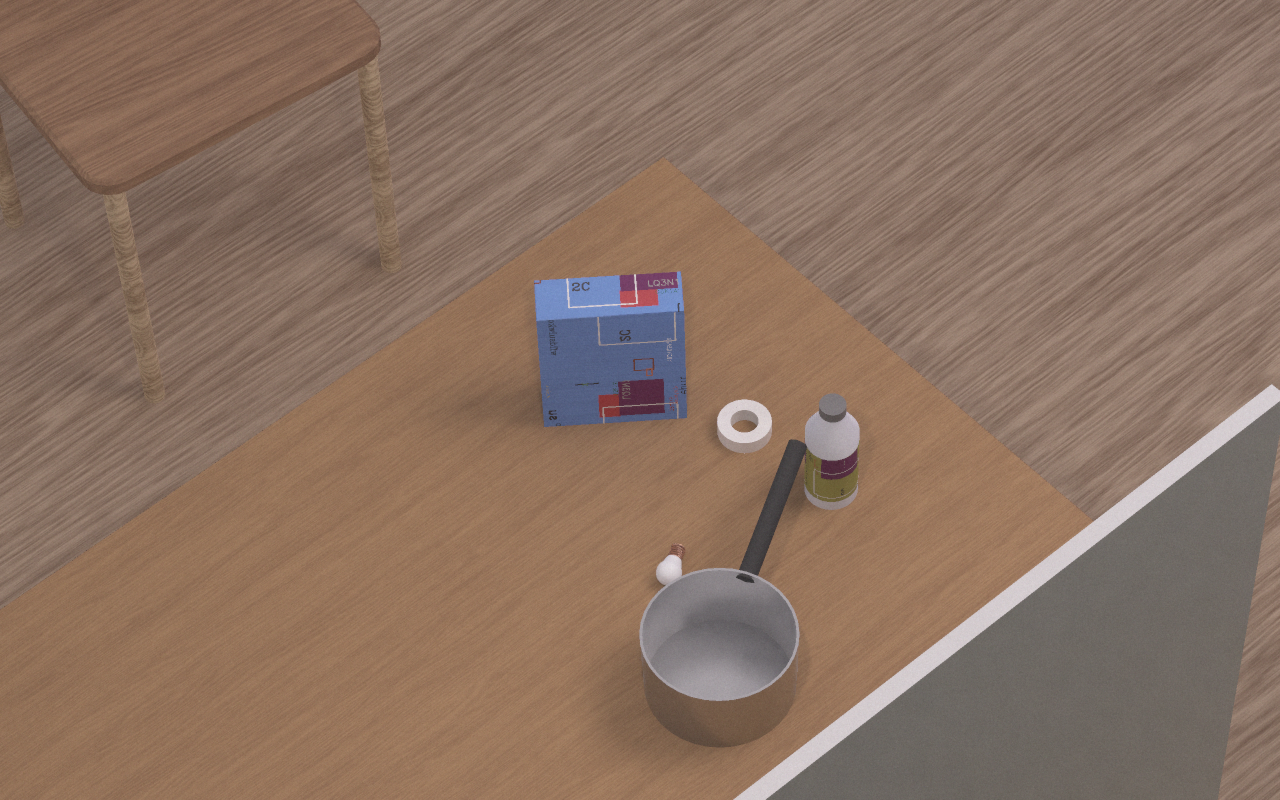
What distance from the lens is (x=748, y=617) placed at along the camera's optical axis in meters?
4.321

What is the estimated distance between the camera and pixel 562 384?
175.01 inches

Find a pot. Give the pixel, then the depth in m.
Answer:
(725, 641), 4.318 m

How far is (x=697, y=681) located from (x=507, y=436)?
399 mm

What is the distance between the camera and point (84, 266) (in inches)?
215.97

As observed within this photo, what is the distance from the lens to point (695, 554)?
4394mm

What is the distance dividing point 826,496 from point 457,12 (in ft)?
5.178

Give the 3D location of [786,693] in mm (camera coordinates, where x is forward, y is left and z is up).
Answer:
(4226, -156, -312)

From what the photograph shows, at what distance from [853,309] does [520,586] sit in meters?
1.160

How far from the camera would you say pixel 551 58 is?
5698 mm

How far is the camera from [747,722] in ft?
13.809

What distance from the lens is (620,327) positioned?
437.0 cm

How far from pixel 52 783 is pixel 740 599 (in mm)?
763

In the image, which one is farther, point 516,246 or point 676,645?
point 516,246

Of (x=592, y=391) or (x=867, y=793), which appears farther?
(x=592, y=391)

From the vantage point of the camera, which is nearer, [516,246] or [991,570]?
[991,570]

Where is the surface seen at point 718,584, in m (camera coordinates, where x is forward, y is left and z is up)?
(4.285, -0.085, -0.199)

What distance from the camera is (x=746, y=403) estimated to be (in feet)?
14.750

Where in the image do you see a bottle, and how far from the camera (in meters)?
[831, 455], 4.345 meters
